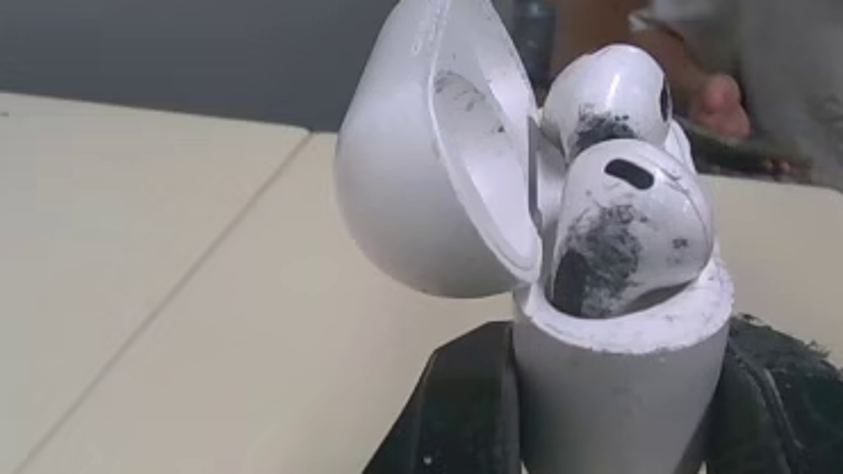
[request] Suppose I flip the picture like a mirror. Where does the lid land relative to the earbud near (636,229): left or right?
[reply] right
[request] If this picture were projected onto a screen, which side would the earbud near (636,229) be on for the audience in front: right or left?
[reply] right
